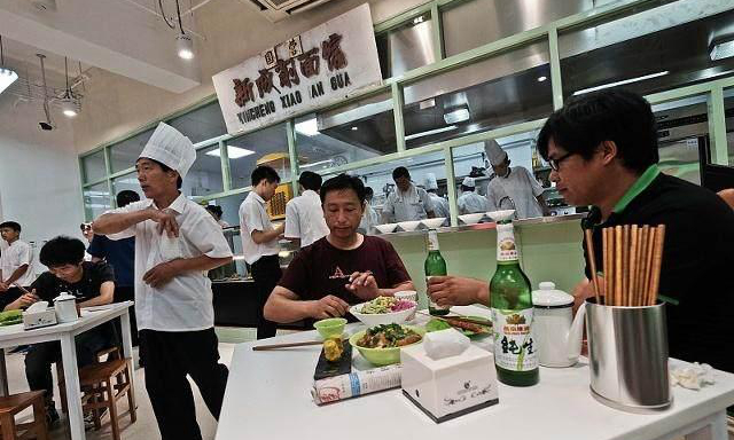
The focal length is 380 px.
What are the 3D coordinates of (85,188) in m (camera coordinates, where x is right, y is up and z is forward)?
(-5.04, 0.56, 6.71)

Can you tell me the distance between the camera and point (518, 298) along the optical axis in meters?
0.76

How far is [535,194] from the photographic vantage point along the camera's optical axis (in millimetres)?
3041

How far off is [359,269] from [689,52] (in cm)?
258

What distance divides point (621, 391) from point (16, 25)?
4.74 meters

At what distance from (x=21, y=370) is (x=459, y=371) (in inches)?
214

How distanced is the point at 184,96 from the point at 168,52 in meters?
0.71

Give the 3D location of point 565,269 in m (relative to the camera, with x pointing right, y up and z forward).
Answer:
(1.40, -0.35, 2.64)

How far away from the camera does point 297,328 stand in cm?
365

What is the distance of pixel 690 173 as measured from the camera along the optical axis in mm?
2268

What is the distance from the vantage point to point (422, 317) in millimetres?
1391

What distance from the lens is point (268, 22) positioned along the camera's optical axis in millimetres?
4098

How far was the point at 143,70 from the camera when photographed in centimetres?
424

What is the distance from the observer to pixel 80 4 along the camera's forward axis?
140 inches

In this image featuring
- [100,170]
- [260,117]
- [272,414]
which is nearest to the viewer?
[272,414]

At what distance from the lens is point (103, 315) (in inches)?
92.7

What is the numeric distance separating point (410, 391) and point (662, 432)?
42 centimetres

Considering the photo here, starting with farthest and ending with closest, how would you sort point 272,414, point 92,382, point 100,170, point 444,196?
point 100,170
point 444,196
point 92,382
point 272,414

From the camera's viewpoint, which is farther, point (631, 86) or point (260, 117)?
point (260, 117)

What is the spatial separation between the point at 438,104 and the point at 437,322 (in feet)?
9.07

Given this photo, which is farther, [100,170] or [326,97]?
[100,170]

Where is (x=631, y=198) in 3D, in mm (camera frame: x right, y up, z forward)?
(665, 53, 944)
